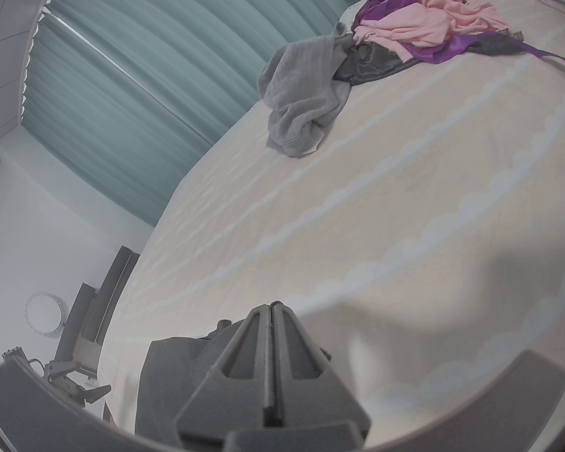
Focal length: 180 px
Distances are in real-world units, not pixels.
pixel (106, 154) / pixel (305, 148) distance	228.3 centimetres
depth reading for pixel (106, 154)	136.2 centimetres
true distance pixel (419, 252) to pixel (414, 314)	3.7 centimetres
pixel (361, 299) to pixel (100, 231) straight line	272.3 centimetres
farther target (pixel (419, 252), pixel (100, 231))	pixel (100, 231)
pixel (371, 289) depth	11.1 centimetres
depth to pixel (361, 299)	11.2 centimetres
